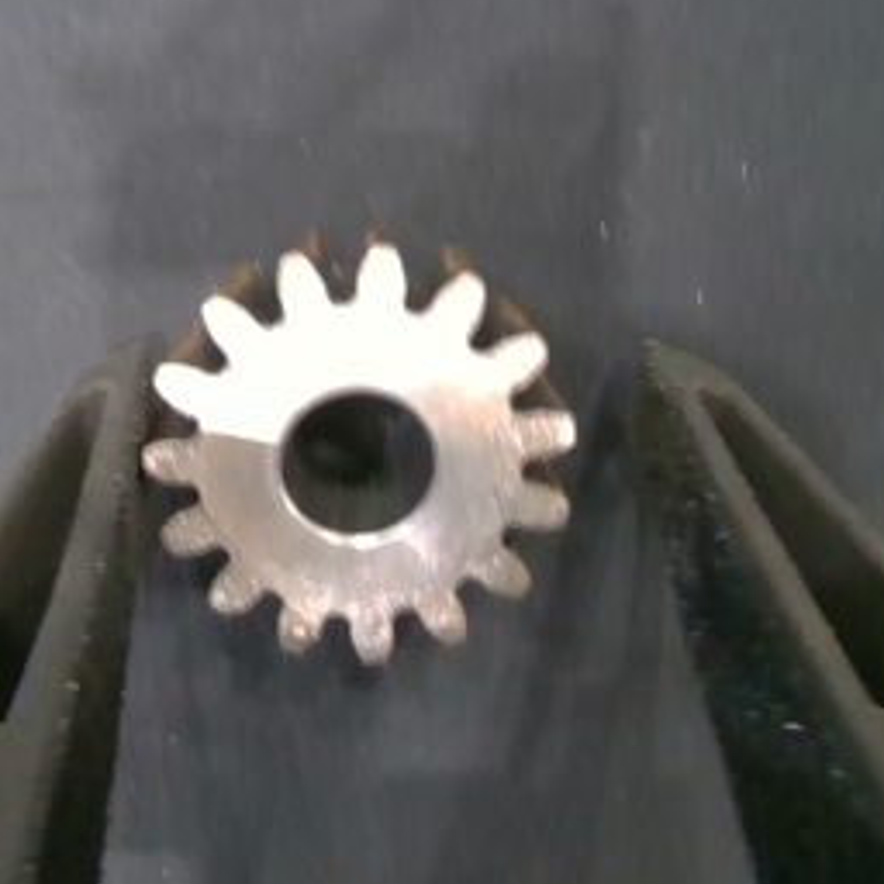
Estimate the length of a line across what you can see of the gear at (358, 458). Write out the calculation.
Physical size ≈ 3.8 cm
Opposite edges: (337, 615), (389, 246)
Size in pixels = √((389 − 337)² + (615 − 246)²) = 373 px
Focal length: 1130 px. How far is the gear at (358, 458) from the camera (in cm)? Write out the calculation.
Depth = focal length × physical size ÷ size in pixels = 1130 × 3.8 ÷ 373 = 11.5 cm
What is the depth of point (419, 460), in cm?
12.5
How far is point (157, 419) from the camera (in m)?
0.119
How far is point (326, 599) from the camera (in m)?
0.117
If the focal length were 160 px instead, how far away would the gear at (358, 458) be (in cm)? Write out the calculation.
Depth = focal length × physical size ÷ size in pixels = 160 × 3.8 ÷ 373 = 1.6 cm
